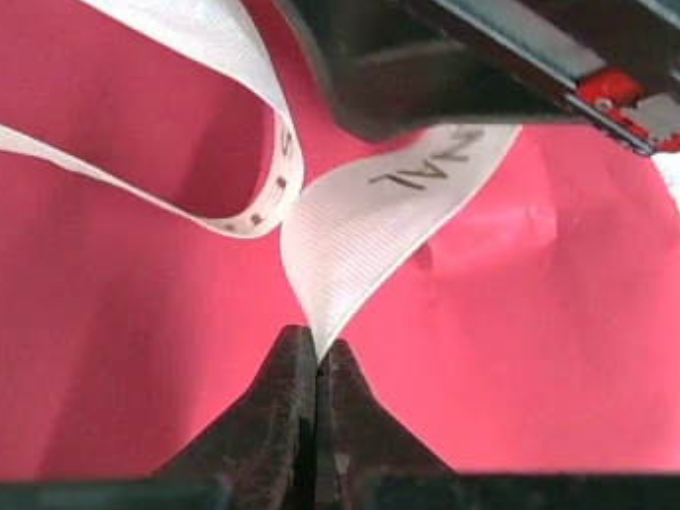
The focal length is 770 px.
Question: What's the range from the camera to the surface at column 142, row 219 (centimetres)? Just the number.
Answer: 16.3

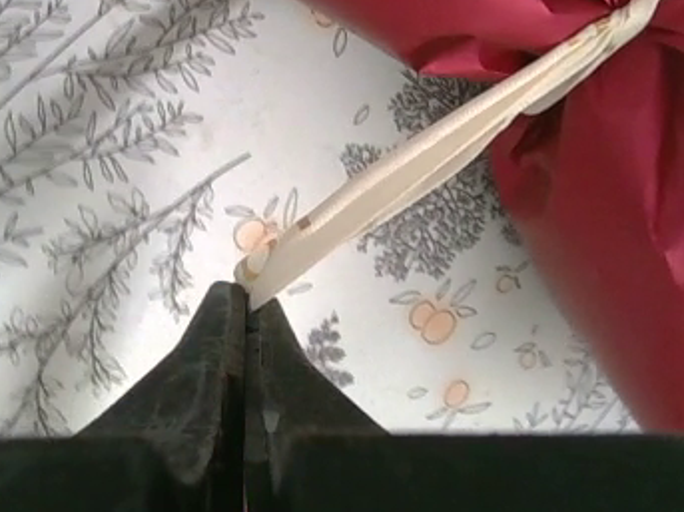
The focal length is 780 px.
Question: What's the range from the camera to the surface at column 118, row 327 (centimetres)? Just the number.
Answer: 18.3

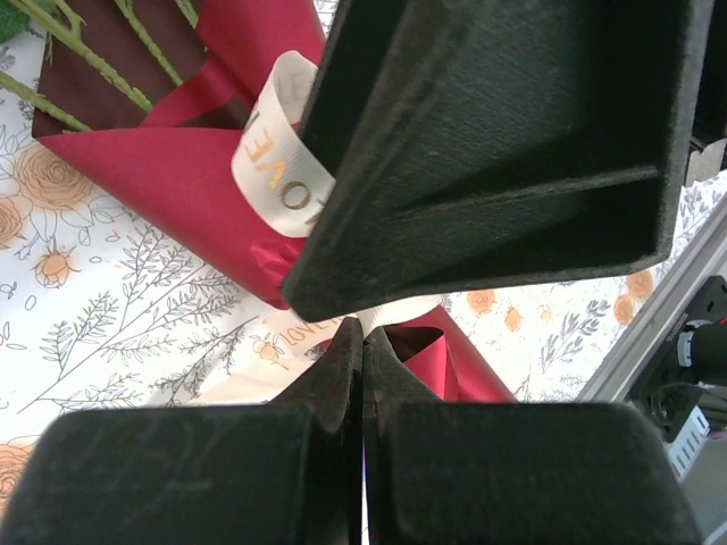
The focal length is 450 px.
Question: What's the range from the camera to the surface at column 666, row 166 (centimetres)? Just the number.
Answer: 7.0

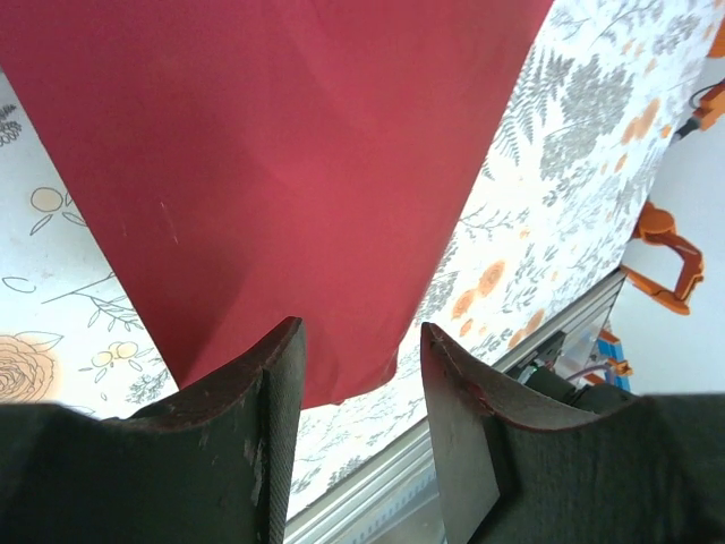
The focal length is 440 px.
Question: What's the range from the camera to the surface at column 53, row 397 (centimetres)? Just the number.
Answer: 18.9

